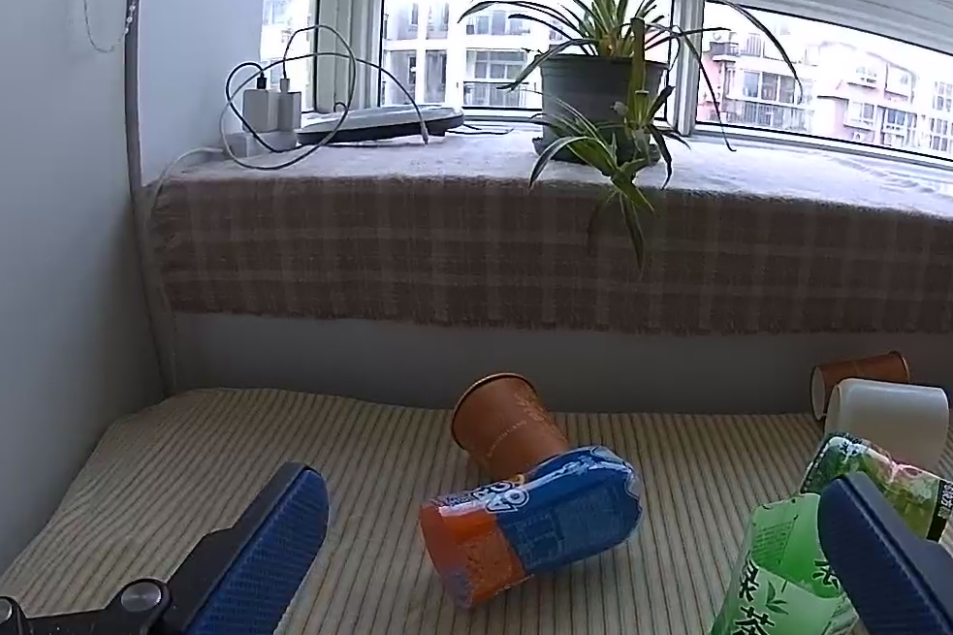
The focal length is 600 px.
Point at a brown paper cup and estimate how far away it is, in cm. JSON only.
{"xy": [503, 428], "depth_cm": 39.3}
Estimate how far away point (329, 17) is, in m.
1.04
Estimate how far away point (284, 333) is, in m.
0.53
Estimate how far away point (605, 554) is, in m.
0.36
